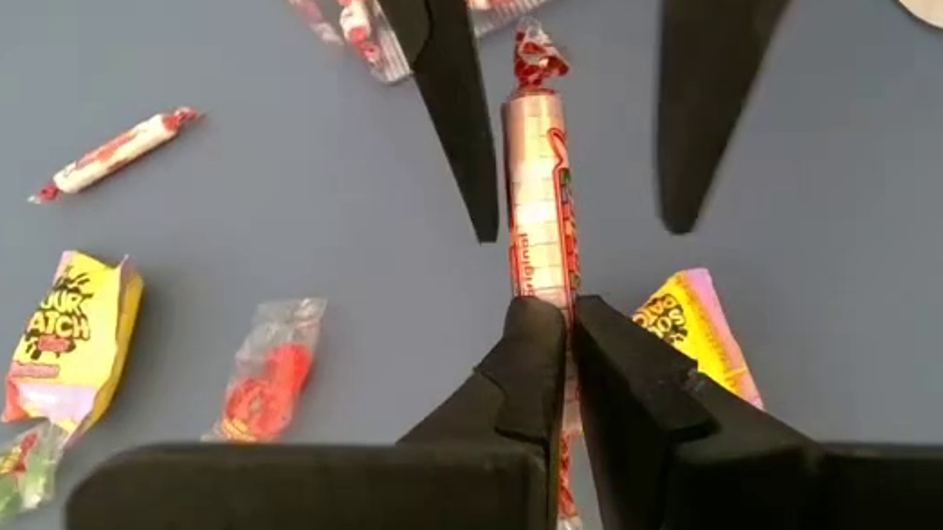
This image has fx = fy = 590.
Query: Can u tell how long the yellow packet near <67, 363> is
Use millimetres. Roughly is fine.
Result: 70 millimetres.
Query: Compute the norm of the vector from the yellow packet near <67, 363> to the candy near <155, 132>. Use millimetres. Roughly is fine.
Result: 114 millimetres.
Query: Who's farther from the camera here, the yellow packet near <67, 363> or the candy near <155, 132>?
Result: The candy.
